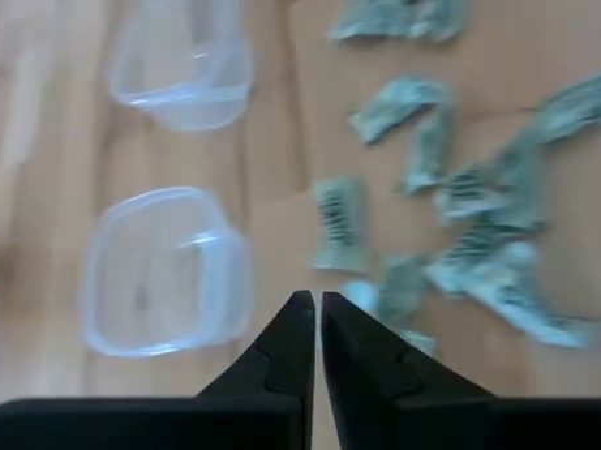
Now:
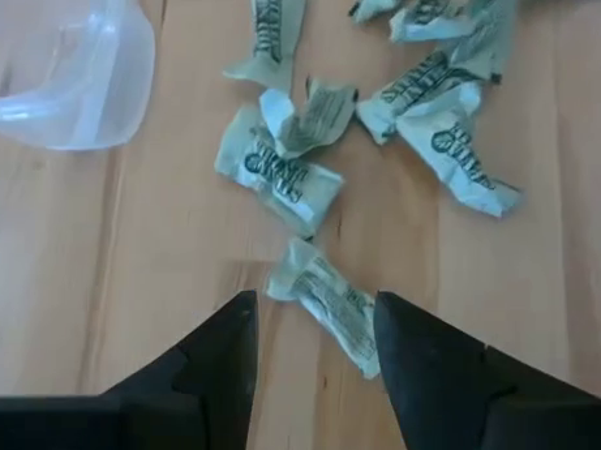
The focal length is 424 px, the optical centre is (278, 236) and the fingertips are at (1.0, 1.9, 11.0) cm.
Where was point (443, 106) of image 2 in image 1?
[500, 264]
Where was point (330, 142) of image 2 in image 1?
[411, 308]
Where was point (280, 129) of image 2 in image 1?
[370, 308]
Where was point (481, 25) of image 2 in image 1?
[513, 187]
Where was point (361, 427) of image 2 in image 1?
out of view
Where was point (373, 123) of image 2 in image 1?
[442, 284]
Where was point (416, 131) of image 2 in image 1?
[481, 288]
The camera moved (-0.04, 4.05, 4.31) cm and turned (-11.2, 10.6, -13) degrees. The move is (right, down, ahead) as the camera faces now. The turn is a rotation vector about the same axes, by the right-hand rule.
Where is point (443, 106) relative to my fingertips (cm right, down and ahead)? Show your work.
Match in image 1: (500, 264)
Lens distortion: small
Without the rotation = (500, 264) rotated by (11.2, -10.6, 13) degrees = (406, 219)
Disparity in y = 219 - 106 = 113 px
Pixels from centre = 219 - 236 = -17 px
Depth = (focal length × move down - pixels from centre × move ahead) / disparity = (424 × 4.05 - (-17) × 4.31) / 113 = (1717.2 - (-73.27)) / 113 = 1790.47 / 113 = 15.8 cm
Right of the camera = (x - centre x) × depth / focal length = (443 - 278) × 15.8 / 424 = 6.1 cm
Down from the camera = (y - centre y) × depth / focal length = (106 - 236) × 15.8 / 424 = -4.8 cm
From the fingertips = (right, down, depth) - fingertips = (6.1, -4.8, 15.8) - (1.0, 1.9, 11.0) = (5.1, -6.7, 4.8) cm
Would closing now pinch that exact spot? no
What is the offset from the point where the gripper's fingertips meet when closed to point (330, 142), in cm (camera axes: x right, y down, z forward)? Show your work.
Match in image 1: (411, 308)
Lens distortion: small
Without the rotation = (411, 308) rotated by (11.2, -10.6, 13) degrees = (318, 242)
Disparity in y = 242 - 142 = 100 px
Pixels from centre = 242 - 236 = 6 px
Depth = (focal length × move down - pixels from centre × move ahead) / disparity = (424 × 4.05 - 6 × 4.31) / 100 = (1717.2 - 25.86) / 100 = 1691.34 / 100 = 16.9 cm
Right of the camera = (x - centre x) × depth / focal length = (330 - 278) × 16.9 / 424 = 2.1 cm
Down from the camera = (y - centre y) × depth / focal length = (142 - 236) × 16.9 / 424 = -3.7 cm
From the fingertips = (right, down, depth) - fingertips = (2.1, -3.7, 16.9) - (1.0, 1.9, 11.0) = (1.1, -5.6, 5.9) cm
Would closing now pinch that exact spot? no
